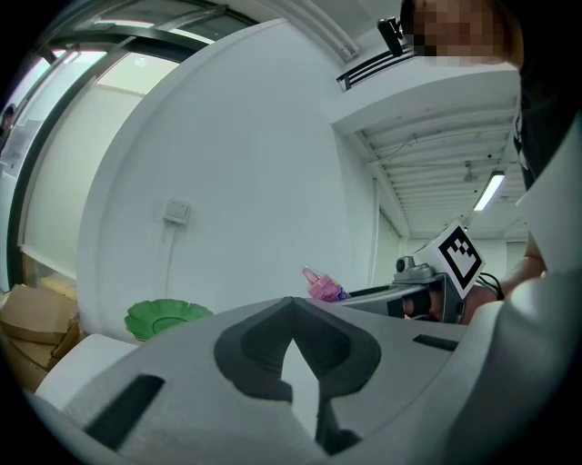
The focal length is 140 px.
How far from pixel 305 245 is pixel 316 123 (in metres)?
0.994

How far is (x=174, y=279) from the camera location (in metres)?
0.414

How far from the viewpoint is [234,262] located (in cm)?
57.1

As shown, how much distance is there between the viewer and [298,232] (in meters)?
0.812

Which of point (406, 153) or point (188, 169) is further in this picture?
point (406, 153)

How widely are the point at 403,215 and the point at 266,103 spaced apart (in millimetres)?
3748

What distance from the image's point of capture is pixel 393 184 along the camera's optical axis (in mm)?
2118

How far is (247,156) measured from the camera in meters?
0.614

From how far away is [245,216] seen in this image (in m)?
0.612

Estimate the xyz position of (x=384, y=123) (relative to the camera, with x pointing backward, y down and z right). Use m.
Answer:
(-1.129, -1.195, 1.048)

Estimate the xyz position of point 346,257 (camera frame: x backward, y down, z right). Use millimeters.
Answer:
(-1178, 246, 509)

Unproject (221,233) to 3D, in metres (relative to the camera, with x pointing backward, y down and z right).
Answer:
(-0.542, 0.015, -0.291)

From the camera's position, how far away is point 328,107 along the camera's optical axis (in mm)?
1098

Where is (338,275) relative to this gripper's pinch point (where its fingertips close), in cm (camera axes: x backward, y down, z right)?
(-98.0, 32.9, 39.7)

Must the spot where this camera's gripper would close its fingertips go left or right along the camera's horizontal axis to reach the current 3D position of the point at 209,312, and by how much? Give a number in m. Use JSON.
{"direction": "left", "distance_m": 0.186}

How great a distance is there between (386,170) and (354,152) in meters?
0.895

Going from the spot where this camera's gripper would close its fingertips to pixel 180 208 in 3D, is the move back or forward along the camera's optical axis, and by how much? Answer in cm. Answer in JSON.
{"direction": "forward", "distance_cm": 30.8}

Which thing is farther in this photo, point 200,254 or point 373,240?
point 373,240

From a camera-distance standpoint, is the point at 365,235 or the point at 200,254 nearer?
the point at 200,254

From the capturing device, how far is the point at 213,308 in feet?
1.631

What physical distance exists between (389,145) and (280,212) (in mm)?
1785

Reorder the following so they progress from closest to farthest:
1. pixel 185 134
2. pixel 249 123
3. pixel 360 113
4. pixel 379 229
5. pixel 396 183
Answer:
pixel 185 134 < pixel 249 123 < pixel 360 113 < pixel 396 183 < pixel 379 229

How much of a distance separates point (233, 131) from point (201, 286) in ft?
2.382

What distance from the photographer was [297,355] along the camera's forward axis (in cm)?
46.3

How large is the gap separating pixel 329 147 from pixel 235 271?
3.853 feet

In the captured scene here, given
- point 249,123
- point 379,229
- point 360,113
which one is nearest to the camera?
point 249,123

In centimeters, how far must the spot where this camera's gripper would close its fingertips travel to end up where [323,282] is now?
4.6
